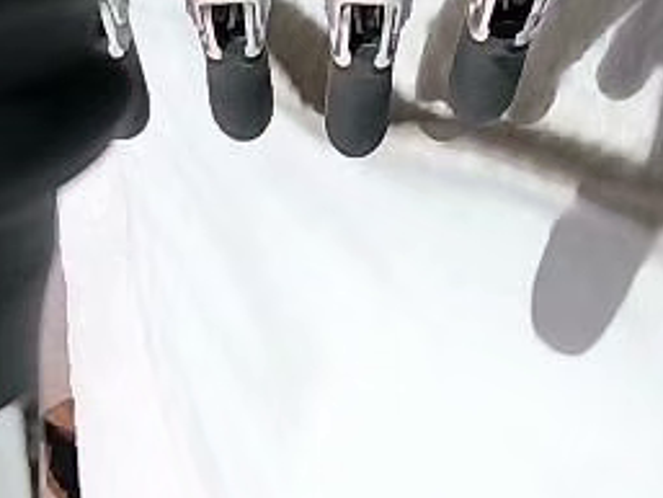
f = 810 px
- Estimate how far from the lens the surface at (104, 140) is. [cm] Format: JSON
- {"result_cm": 6.9}
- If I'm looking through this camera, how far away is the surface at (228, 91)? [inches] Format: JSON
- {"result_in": 7.2}
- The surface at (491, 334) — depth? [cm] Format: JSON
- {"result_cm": 25.5}
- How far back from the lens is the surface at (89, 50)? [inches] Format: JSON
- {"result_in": 2.6}
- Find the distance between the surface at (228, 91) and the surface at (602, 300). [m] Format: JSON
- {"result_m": 0.112}
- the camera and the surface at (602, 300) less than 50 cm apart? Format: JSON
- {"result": true}
